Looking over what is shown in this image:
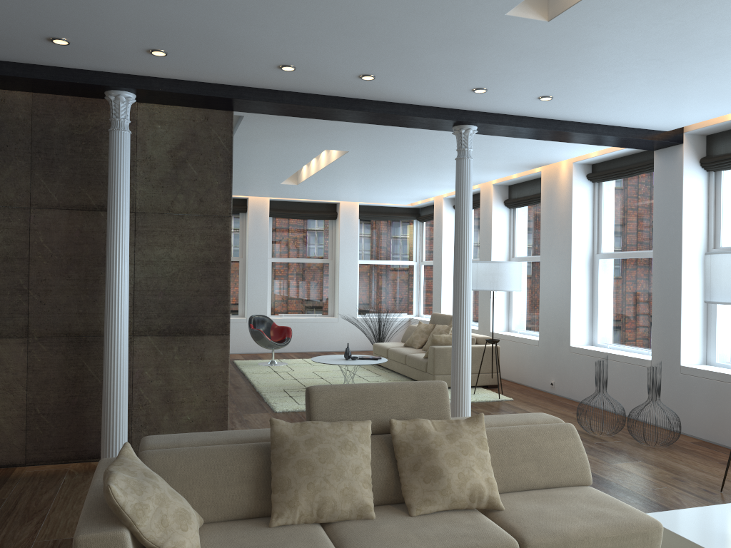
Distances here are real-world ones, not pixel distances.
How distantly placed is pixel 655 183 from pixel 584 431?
2.70 meters

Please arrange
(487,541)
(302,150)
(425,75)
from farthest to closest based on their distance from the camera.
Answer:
(302,150)
(425,75)
(487,541)

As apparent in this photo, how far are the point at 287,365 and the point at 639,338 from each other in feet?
18.1

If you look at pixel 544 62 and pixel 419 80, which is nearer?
pixel 544 62

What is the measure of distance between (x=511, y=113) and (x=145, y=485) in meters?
4.50

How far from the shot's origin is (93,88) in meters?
4.76

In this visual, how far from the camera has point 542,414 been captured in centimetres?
382

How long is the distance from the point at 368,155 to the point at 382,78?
303cm

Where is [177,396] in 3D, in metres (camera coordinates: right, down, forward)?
(-1.56, 1.01, 5.25)

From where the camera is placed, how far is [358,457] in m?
3.02

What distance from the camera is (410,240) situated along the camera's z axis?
13572mm

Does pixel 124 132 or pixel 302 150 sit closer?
pixel 124 132

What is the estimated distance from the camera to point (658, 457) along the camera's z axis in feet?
17.8

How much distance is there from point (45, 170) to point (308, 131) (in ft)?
8.41

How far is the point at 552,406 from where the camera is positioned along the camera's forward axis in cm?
755

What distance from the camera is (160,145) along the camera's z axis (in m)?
5.21

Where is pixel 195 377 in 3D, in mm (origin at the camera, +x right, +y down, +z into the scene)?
(-1417, 868, 5292)

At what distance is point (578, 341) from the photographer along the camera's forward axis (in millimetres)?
8059

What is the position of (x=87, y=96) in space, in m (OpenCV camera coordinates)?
(-2.19, -1.39, 4.98)

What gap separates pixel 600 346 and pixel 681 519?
4.63m

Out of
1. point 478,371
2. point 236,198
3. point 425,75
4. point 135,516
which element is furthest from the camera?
point 236,198

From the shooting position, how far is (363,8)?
11.5 ft
